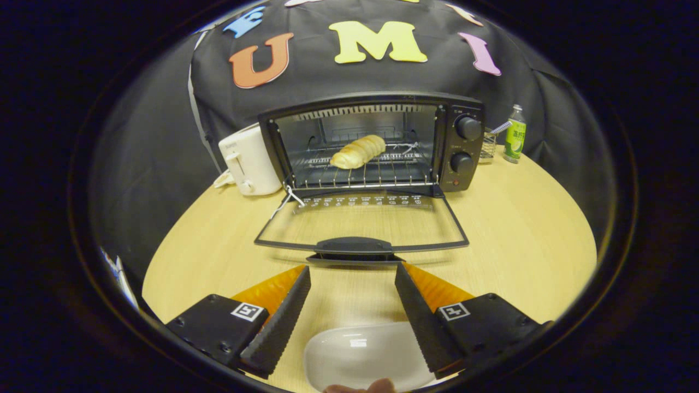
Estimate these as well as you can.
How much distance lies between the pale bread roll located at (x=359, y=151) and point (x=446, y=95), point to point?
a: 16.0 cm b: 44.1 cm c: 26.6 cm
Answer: a
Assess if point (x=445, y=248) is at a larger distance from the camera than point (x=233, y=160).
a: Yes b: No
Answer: b
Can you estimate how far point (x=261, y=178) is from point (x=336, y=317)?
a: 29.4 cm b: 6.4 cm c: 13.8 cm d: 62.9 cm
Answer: a
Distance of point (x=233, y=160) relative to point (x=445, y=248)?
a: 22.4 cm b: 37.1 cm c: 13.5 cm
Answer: b
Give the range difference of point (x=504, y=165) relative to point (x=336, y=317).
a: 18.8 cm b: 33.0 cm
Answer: a
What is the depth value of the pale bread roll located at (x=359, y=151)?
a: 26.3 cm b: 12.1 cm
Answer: a
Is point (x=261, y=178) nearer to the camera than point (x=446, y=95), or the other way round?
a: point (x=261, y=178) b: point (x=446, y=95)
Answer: b
